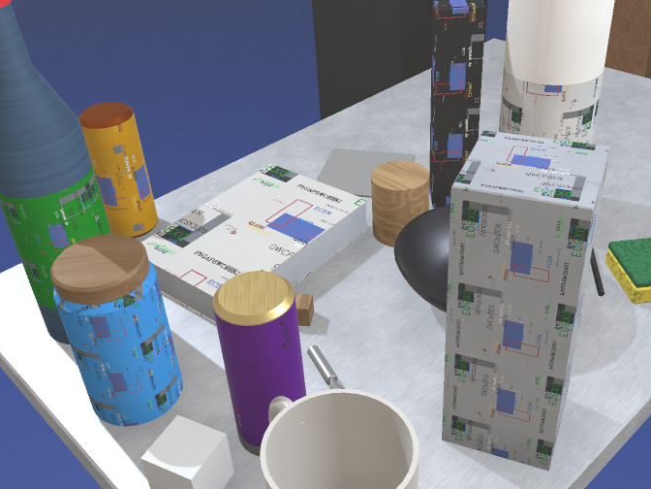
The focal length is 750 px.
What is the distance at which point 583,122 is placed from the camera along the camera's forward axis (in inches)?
26.67

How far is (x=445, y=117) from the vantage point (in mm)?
728

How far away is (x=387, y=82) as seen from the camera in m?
1.89

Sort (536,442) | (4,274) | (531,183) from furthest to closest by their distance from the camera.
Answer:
(4,274)
(536,442)
(531,183)

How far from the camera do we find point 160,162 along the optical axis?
8.647ft

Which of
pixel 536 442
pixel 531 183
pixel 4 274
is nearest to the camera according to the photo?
pixel 531 183

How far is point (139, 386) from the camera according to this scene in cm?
54.2

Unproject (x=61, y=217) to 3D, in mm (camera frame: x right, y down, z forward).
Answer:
(-205, -21, 577)

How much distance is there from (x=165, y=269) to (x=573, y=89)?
395 millimetres

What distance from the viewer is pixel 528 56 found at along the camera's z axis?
64.9 centimetres

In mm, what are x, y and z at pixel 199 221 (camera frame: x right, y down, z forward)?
(-124, -22, 733)

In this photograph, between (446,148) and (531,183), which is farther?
(446,148)

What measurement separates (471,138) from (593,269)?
0.565 feet

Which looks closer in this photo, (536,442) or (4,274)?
(536,442)

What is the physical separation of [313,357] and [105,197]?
29.1 cm

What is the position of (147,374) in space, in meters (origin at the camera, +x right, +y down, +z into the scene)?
(-0.129, 0.094, 0.540)

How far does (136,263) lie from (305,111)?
8.041 ft

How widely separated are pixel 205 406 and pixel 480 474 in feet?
0.70

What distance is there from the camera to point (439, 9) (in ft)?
2.19

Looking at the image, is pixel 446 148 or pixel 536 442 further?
pixel 446 148

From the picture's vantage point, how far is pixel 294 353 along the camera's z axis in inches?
19.34

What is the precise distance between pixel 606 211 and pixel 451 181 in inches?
6.27

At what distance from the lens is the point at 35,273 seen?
60.8 centimetres
